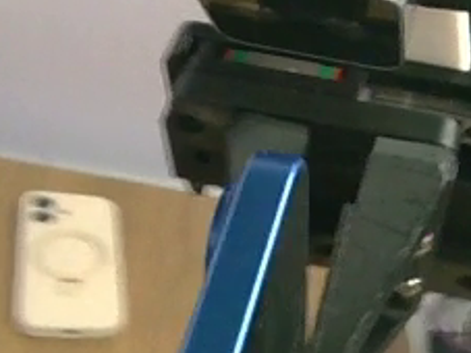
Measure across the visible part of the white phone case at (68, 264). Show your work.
Actual size ≈ 7.9 cm
Opposite edges: (15, 264), (121, 264)
Apparent size = 121 - 15 = 106 px
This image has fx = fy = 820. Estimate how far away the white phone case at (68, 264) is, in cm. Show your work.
Distance = focal length * actual size / apparent size = 820 * 7.9 / 106 = 61.1 cm
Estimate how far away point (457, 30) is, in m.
0.196
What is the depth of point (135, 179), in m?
0.813
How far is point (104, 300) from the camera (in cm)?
60.4
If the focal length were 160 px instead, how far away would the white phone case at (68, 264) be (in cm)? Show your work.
Distance = focal length * actual size / apparent size = 160 * 7.9 / 106 = 11.9 cm
